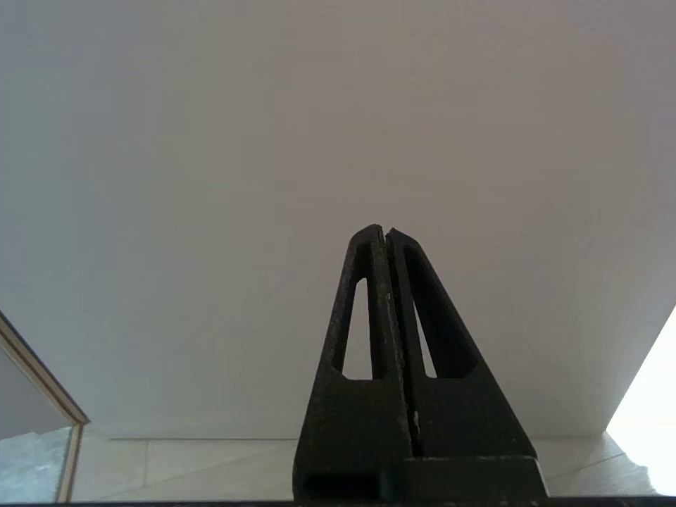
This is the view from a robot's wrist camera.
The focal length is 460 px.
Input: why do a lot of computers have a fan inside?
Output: the fan moves air through to keep the parts from overheating.
Input: Depth to the surface at column 590, row 221, please. Roughly is fine. Answer in a sentence.
Output: The range from the camera to the surface at column 590, row 221 is 502 mm.
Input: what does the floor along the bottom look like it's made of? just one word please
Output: tile
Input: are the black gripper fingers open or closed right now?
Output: the gripper fingers are closed, with their tips together.
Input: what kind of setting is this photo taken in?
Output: indoors, facing a plain pale surface
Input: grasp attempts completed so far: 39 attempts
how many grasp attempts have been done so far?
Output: 39 attempts
